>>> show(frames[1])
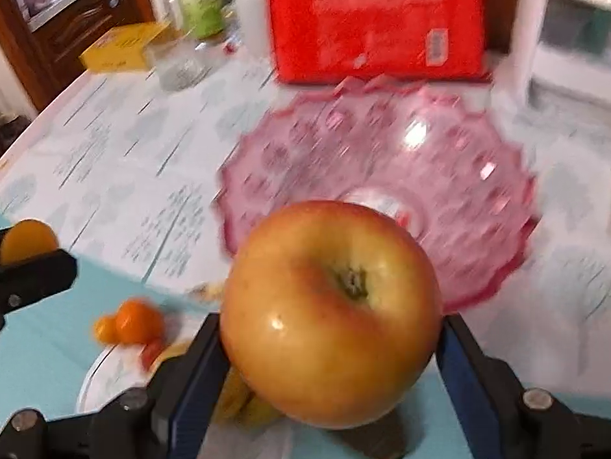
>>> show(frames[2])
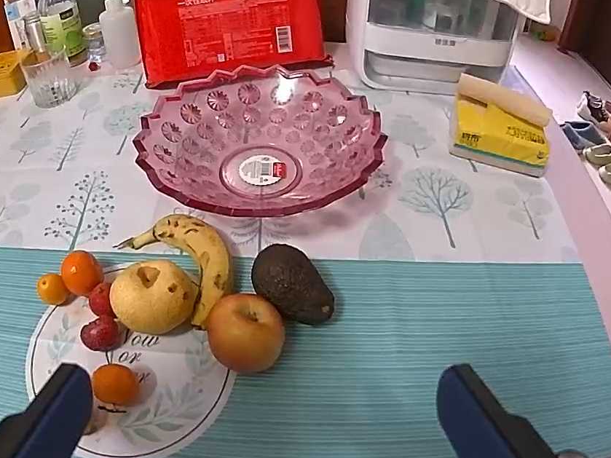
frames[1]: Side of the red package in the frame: right.
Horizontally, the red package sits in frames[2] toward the left.
